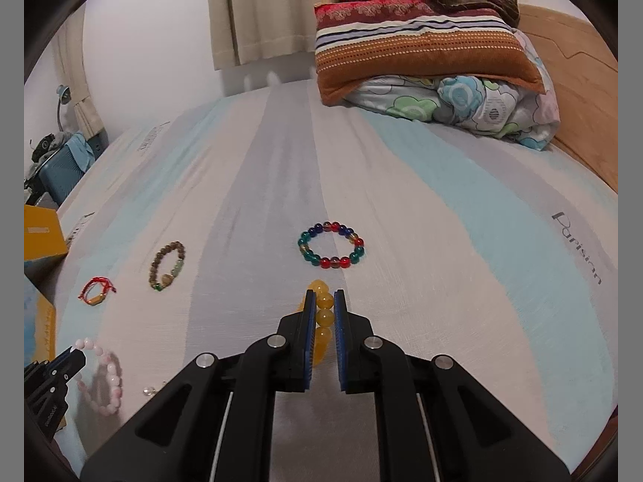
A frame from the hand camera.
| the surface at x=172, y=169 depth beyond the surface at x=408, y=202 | 16 cm |
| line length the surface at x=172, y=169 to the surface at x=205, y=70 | 71 cm |
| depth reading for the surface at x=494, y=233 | 22 cm |
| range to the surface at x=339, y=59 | 49 cm |
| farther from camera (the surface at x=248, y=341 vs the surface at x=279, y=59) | The surface at x=279, y=59 |
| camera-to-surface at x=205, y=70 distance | 73 cm |
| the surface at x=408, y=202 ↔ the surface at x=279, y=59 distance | 98 cm |
